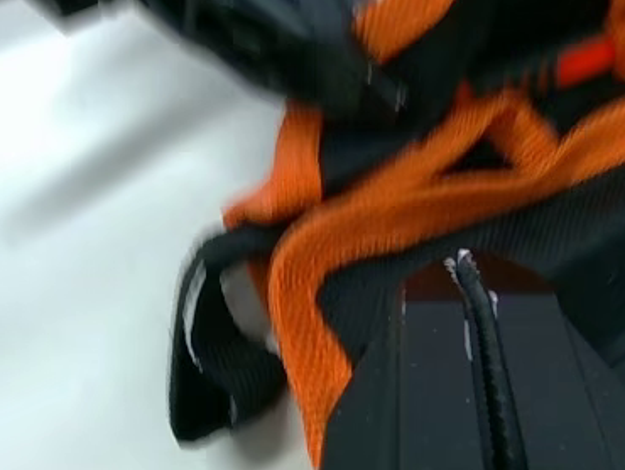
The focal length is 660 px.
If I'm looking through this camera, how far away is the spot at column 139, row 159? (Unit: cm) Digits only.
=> 17.5
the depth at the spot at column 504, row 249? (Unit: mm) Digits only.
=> 119
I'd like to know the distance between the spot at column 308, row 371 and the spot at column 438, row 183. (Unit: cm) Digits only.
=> 4.3
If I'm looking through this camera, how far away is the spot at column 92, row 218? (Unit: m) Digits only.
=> 0.163
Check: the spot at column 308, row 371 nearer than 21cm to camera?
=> yep
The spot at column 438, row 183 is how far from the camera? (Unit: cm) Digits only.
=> 12.7
